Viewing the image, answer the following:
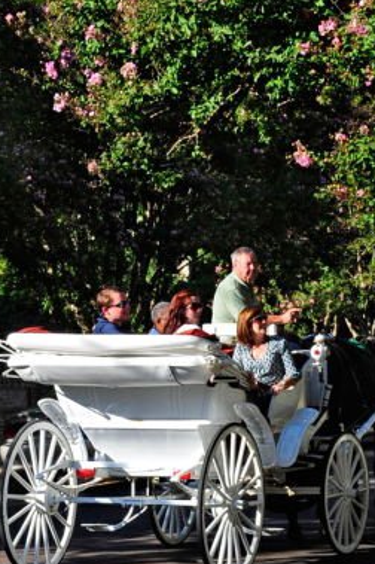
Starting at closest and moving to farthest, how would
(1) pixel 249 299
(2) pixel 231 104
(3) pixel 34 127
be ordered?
1. (1) pixel 249 299
2. (2) pixel 231 104
3. (3) pixel 34 127

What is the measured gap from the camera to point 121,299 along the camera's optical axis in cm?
1285

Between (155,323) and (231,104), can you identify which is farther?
(231,104)

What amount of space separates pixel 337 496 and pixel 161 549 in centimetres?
176

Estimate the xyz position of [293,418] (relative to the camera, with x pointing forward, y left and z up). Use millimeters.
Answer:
(11455, -797, -1024)

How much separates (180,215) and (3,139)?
5.35 meters

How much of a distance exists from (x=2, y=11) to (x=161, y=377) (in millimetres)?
16205

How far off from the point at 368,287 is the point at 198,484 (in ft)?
78.0

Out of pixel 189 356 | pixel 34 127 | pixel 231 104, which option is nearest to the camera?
pixel 189 356

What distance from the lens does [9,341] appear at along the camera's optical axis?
10832 mm

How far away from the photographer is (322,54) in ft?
47.7

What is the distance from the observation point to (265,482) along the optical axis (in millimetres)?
11227

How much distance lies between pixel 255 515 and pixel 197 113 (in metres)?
9.14

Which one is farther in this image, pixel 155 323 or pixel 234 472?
pixel 155 323

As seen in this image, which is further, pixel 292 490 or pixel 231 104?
pixel 231 104

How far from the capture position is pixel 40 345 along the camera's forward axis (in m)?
10.6

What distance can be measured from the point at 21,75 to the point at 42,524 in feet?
50.1

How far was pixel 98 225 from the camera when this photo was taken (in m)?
26.0

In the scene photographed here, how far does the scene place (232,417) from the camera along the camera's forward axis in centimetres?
1063

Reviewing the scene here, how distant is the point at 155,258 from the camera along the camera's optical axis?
2727cm

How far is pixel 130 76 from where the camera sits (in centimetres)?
2048

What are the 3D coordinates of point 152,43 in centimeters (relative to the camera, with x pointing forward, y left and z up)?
(1738, 40, 273)

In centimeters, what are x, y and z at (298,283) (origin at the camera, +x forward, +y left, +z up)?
(2968, -216, -3)
